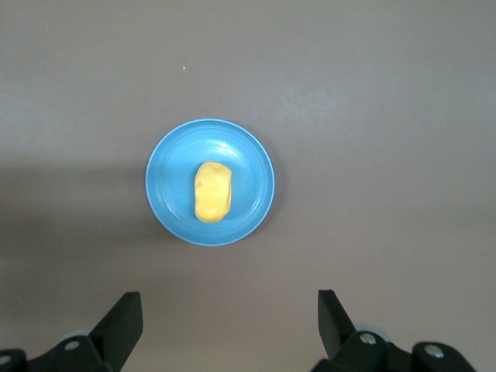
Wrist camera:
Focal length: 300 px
left/right shift for the yellow potato:
0.040 m left.
distance from fingertips to the plate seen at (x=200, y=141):
0.331 m.
axial distance tip to the yellow potato:
0.274 m.
